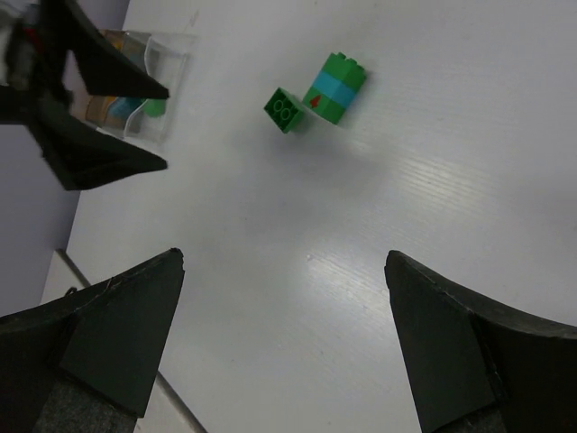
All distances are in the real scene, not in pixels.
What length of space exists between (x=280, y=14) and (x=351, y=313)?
36.7 centimetres

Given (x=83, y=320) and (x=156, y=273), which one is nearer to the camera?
(x=83, y=320)

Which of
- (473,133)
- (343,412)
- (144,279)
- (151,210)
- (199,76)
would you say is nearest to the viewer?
(144,279)

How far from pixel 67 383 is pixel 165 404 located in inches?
20.43

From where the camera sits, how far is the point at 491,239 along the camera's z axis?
28.0 centimetres

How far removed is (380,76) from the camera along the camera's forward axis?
0.352 m

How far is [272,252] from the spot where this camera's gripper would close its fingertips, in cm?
27.1

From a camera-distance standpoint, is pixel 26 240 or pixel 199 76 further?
pixel 26 240

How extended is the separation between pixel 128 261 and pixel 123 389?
574mm

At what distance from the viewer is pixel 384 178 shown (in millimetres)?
340

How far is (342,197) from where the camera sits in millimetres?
367

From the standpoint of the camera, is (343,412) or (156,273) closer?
(156,273)

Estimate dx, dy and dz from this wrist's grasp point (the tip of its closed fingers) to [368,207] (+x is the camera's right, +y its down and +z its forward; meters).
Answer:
(0.077, -0.026, 0.198)

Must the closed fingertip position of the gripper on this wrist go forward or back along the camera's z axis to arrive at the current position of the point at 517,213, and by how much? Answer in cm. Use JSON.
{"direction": "forward", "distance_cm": 12.1}

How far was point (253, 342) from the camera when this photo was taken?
42.5 cm

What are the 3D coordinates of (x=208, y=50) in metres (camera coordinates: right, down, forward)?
(-0.130, -0.245, 0.527)

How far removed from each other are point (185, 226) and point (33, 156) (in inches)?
17.04

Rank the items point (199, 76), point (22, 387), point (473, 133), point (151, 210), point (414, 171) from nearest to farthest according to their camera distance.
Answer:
1. point (22, 387)
2. point (473, 133)
3. point (414, 171)
4. point (199, 76)
5. point (151, 210)

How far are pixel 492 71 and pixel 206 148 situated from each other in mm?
368

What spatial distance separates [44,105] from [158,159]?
9.8cm

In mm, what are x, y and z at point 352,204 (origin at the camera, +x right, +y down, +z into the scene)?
(57, -10, 359)

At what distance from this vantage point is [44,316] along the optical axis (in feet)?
0.260

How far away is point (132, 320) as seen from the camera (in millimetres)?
104

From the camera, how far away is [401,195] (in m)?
0.328

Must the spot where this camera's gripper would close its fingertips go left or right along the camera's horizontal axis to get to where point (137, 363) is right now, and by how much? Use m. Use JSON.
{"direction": "left", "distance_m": 0.043}

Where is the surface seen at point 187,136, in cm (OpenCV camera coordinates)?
(-16.5, -11.9, 54.0)

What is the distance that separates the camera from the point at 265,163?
437 millimetres
